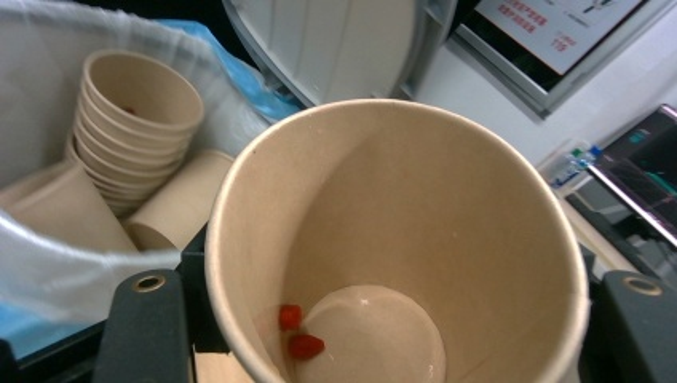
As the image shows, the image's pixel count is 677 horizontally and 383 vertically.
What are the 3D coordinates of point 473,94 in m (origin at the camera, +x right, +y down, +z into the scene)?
(0.572, -0.408, 1.445)

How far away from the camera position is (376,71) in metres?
0.198

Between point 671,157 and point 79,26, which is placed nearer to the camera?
point 79,26

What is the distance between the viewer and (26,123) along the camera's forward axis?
0.238 m

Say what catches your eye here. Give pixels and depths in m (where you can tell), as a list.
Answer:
- cup (399, 240)
- stacked cups (136, 126): 0.213 m

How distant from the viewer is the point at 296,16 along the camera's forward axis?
0.749 feet

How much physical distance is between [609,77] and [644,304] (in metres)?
1.425

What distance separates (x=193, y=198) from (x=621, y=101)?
144.4 centimetres

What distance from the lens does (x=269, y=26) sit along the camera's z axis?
257 mm

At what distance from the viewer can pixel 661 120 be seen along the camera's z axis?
1.368 metres

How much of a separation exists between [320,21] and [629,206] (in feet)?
5.652

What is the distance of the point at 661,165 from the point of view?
1361mm

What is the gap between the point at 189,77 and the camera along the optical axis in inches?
11.28

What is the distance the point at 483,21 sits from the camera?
1385 millimetres

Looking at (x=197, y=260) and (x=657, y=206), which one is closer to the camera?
(x=197, y=260)

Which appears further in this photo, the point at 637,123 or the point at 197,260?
the point at 637,123

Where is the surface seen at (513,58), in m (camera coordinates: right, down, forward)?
(0.679, -0.517, 1.324)

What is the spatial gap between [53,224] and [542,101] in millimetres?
1452
